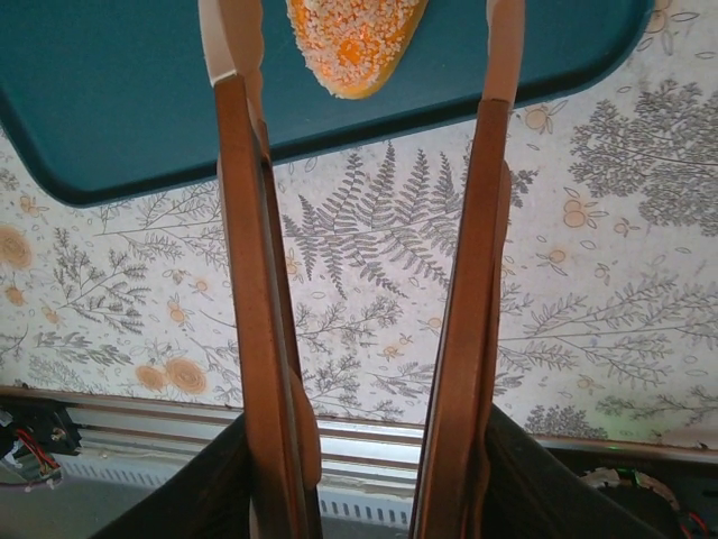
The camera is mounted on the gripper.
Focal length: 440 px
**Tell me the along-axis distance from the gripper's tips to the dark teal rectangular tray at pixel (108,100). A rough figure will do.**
0.22 metres.

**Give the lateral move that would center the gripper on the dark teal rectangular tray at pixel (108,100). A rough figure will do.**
0.16 metres to the left.

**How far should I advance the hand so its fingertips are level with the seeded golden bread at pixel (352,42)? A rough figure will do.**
0.14 metres.

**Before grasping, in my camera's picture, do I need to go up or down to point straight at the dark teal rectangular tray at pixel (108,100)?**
Up.

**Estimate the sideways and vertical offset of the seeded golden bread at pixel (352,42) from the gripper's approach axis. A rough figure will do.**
0.01 metres to the left and 0.08 metres up.

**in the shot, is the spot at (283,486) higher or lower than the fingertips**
Lower.

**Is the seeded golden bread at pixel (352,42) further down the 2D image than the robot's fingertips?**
No.

